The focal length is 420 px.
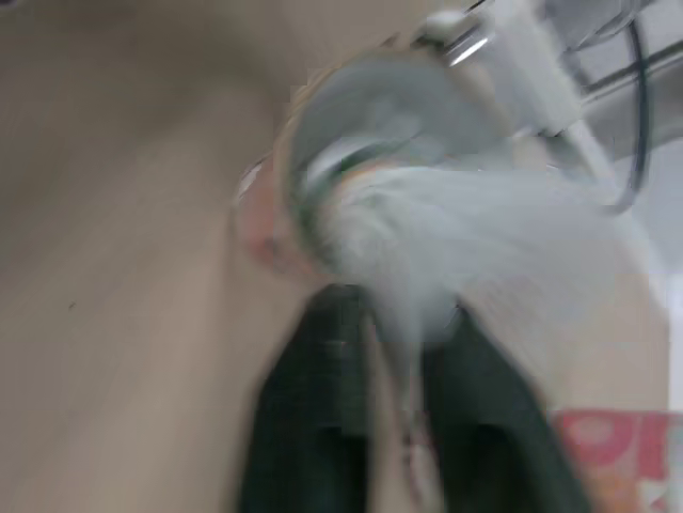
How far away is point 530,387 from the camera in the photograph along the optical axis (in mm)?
67

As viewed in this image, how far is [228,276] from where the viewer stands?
0.16 meters
